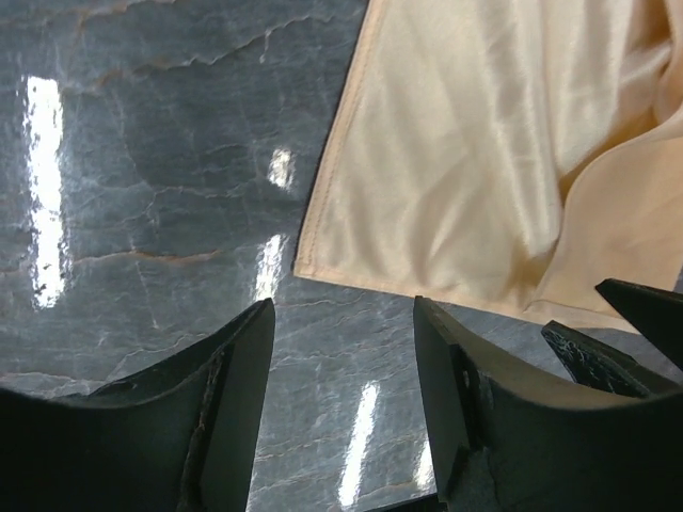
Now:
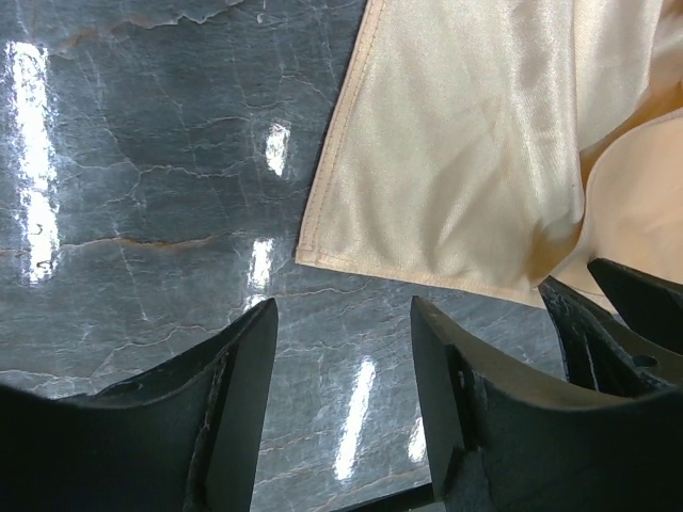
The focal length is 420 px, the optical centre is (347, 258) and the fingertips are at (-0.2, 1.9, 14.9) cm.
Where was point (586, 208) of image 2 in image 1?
[564, 225]
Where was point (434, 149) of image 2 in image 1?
[421, 172]
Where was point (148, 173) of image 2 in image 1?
[162, 193]
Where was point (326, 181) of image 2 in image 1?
[321, 201]
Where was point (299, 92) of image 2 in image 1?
[297, 121]
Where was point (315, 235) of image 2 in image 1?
[312, 250]
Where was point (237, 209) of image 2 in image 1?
[241, 226]
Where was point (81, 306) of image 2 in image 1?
[98, 314]
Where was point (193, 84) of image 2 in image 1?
[203, 116]
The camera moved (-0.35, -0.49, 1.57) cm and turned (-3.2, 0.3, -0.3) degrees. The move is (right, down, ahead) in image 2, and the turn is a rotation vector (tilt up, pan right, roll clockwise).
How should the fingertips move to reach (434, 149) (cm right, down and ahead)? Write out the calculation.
Match in image 1: (421, 172)
Lens distortion: small
With the camera's turn undone = (421, 172) rotated by (3.2, -0.3, 0.3) degrees = (420, 148)
Disparity in x = 420 - 434 = -14 px
Pixels from centre = 420 - 347 = 73 px
Depth = (focal length * move right - pixels from centre * move ahead) / disparity = (420 * (-0.35) - 73 * 1.57) / (-14) = (-147 - 114.61) / (-14) = -261.61 / (-14) = 18.7 cm
Right of the camera = (x - centre x) * depth / focal length = (434 - 347) * 18.7 / 420 = 3.9 cm
Down from the camera = (y - centre y) * depth / focal length = (149 - 258) * 18.7 / 420 = -4.9 cm
Offset = (right, down, depth) - fingertips = (3.9, -4.9, 18.7) - (-0.2, 1.9, 14.9) = (4.1, -6.8, 3.8) cm
Between the fingers? no
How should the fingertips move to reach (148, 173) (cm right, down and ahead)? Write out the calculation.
Match in image 1: (162, 193)
Lens distortion: small
With the camera's turn undone = (162, 193) rotated by (3.2, -0.3, 0.3) degrees = (158, 168)
Disparity in x = 158 - 148 = 10 px
Pixels from centre = 158 - 347 = -189 px
Depth = (focal length * move right - pixels from centre * move ahead) / disparity = (420 * (-0.35) - (-189) * 1.57) / 10 = (-147 - (-296.73)) / 10 = 149.73 / 10 = 15.0 cm
Right of the camera = (x - centre x) * depth / focal length = (148 - 347) * 15.0 / 420 = -7.1 cm
Down from the camera = (y - centre y) * depth / focal length = (173 - 258) * 15.0 / 420 = -3.0 cm
Offset = (right, down, depth) - fingertips = (-7.1, -3.0, 15.0) - (-0.2, 1.9, 14.9) = (-6.9, -4.9, 0.1) cm
Between the fingers? no
